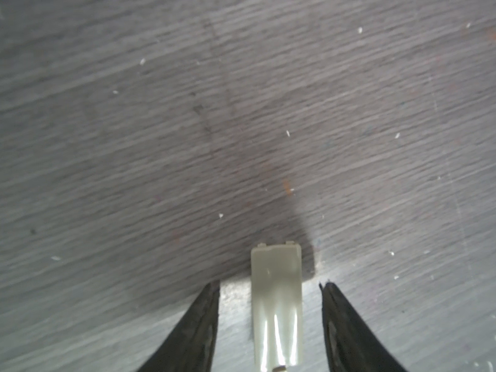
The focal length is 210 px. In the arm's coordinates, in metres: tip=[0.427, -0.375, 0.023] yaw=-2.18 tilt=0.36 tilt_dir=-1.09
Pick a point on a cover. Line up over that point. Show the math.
Cover: at (276, 306)
Where the gripper would land: (267, 297)
Offset right in the picture ≈ 0.005 m
Offset up in the picture ≈ -0.003 m
Picture right, in the arm's axes = (cos(yaw), sin(yaw)) = (cos(-2.18), sin(-2.18)) = (-0.572, -0.820)
Picture up, in the arm's axes = (-sin(yaw), cos(yaw)) = (0.820, -0.572)
Move = offset right * picture right + offset up * picture up = 0.005 * (-0.572, -0.820) + (-0.003) * (0.820, -0.572) = (-0.005, -0.002) m
Target = tip + move = (0.427, -0.375) + (-0.005, -0.002) = (0.422, -0.377) m
Distance to move = sqrt((-0.005)^2 + (-0.002)^2) = 0.005 m
Lined up to begin with (within 0.02 m)? 0.005 < 0.02, so yes
